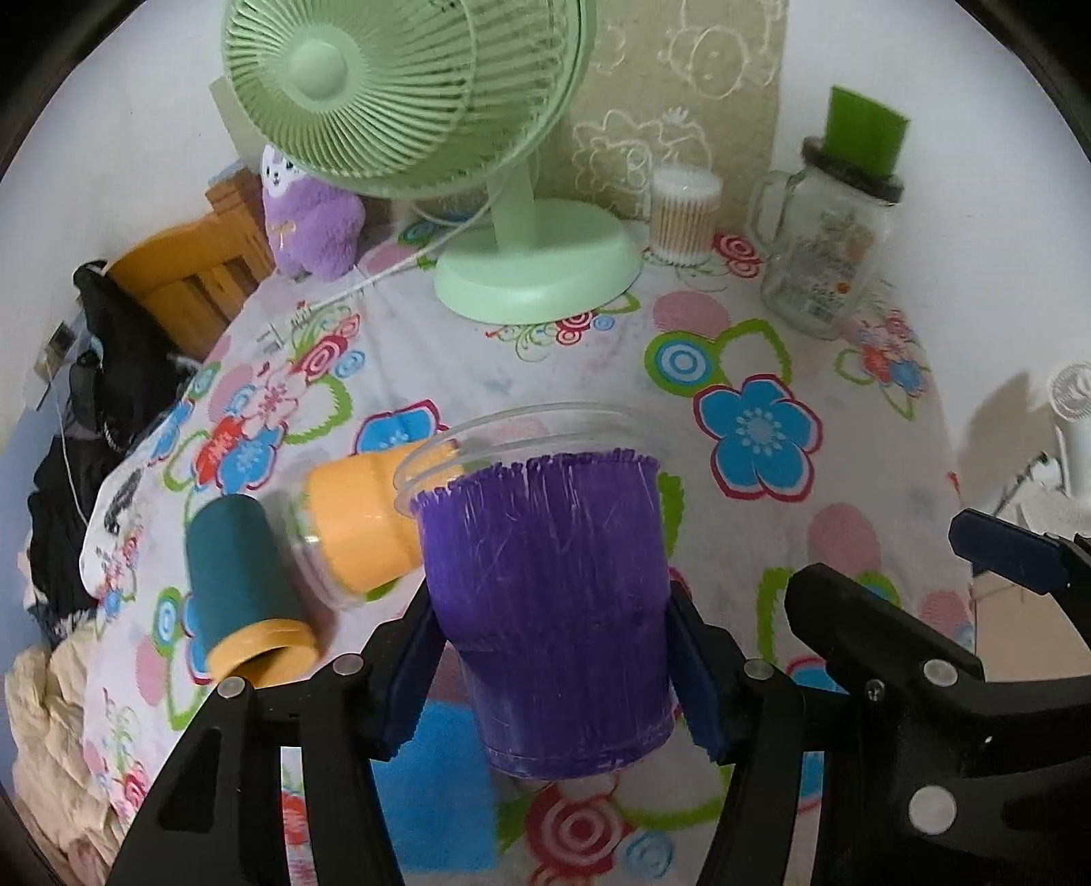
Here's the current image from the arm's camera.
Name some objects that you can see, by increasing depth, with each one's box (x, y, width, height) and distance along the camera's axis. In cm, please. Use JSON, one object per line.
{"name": "cotton swab container", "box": [395, 404, 278, 376], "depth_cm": 8.4}
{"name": "blue cloth", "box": [372, 701, 126, 171], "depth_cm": 11.4}
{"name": "orange cup", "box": [303, 441, 121, 159], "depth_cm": 16.2}
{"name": "glass jar", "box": [747, 138, 155, 202], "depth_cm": 17.7}
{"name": "cotton swab container", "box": [650, 164, 72, 102], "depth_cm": 25.4}
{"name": "purple plush toy", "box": [261, 146, 104, 135], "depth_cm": 30.7}

